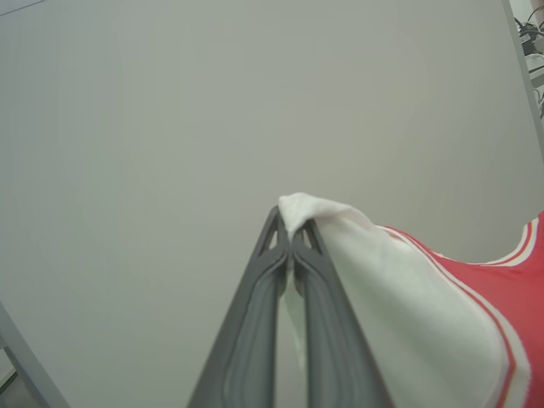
closer to viewer the plain pale wall panel at pixel x=143, y=141 vs the spot at pixel x=408, y=219: The plain pale wall panel at pixel x=143, y=141
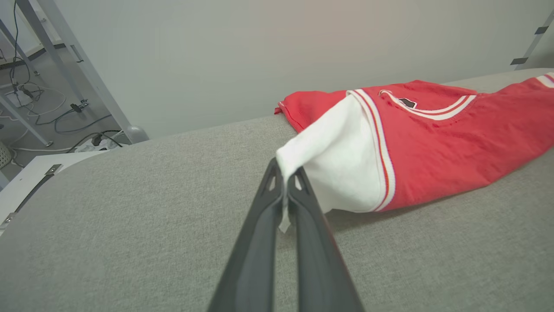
closer to viewer the spot at pixel x=499, y=48 vs the garment at pixel x=433, y=143: The garment at pixel x=433, y=143
